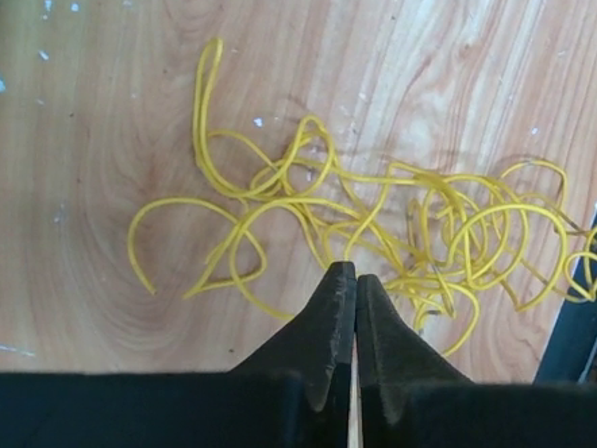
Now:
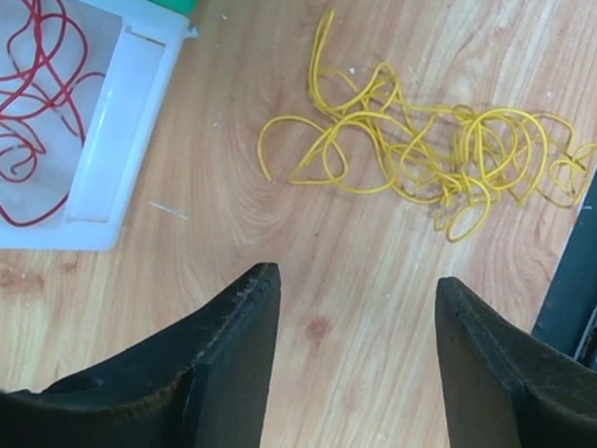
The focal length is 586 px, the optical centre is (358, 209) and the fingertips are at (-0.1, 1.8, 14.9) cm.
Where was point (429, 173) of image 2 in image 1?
[382, 257]
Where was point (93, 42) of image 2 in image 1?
out of view
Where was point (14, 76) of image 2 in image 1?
out of view
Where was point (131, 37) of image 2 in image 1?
out of view
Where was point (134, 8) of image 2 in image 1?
out of view
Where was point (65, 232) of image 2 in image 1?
out of view
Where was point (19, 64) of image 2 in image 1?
out of view
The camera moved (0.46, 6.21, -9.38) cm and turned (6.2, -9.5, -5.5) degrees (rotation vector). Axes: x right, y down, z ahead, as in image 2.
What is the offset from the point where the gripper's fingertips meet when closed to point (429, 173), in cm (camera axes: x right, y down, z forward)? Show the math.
In image 1: (382, 257)
Lens distortion: small
With the camera's turn undone = (382, 257) rotated by (-6.2, 9.5, 5.5) degrees = (474, 330)
Shift in y = 330 - 173 = 157 px
Pixels from centre = 330 - 209 = 121 px
Depth = (focal length × move down - pixels from centre × move ahead) / shift = (586 × 6.21 - 121 × (-9.38)) / 157 = (3639.06 - (-1134.98)) / 157 = 4774.04 / 157 = 30.4 cm
Right of the camera = (x - centre x) × depth / focal length = (429 - 358) × 30.4 / 586 = 3.7 cm
Down from the camera = (y - centre y) × depth / focal length = (173 - 209) × 30.4 / 586 = -1.9 cm
Offset = (right, down, depth) - fingertips = (3.7, -1.9, 30.4) - (-0.1, 1.8, 14.9) = (3.8, -3.7, 15.5) cm
Between the fingers? no
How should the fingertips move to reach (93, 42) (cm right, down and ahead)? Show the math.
In image 1: out of view, so can't triangulate
Depth by eye ≈ 29.2 cm
Right of the camera = (x - centre x) × depth / focal length = (93 - 358) × 29.2 / 586 = -13.2 cm
Down from the camera = (y - centre y) × depth / focal length = (42 - 209) × 29.2 / 586 = -8.3 cm
Offset = (right, down, depth) - fingertips = (-13.2, -8.3, 29.2) - (-0.1, 1.8, 14.9) = (-13.1, -10.1, 14.3) cm
Between the fingers? no
